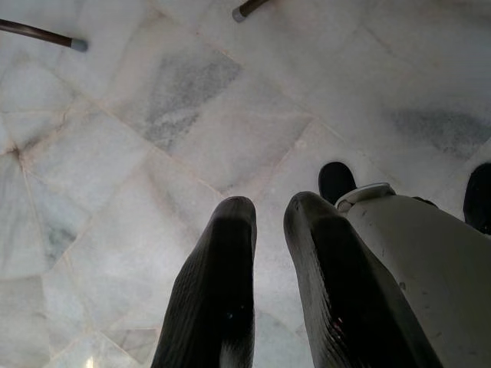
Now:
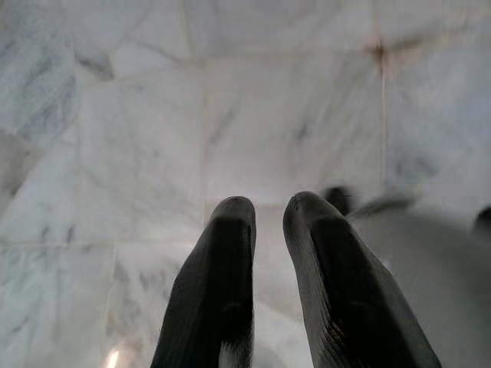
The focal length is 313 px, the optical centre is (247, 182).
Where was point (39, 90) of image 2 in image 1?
out of view
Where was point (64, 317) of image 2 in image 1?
out of view
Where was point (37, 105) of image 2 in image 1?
out of view
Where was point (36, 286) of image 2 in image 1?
out of view
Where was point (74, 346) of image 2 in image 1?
out of view
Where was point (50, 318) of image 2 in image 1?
out of view
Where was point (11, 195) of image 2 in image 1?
out of view
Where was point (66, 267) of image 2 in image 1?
out of view
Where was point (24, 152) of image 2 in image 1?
out of view
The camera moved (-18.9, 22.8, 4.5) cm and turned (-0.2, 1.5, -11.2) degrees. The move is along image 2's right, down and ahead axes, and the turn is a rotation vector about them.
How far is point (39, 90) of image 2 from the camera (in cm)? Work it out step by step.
Match in image 1: out of view, so can't triangulate
Depth by eye ≈ 79.3 cm
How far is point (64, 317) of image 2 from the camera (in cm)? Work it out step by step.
Match in image 1: out of view, so can't triangulate
Depth by eye ≈ 79.4 cm
